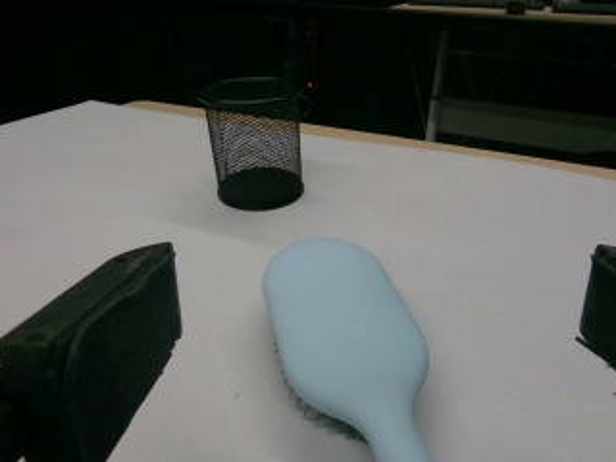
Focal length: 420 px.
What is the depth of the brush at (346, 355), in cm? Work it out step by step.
Physical size ~ 6.9 cm
Edges: (282, 369), (425, 338)
Size in the image = sqrt((425 - 282)**2 + (369 - 338)**2) = 146 px
Depth = focal length * physical size / size in the image = 420 * 6.9 / 146 = 19.8 cm
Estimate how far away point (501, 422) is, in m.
0.204
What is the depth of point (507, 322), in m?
0.263
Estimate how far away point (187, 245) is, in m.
0.328
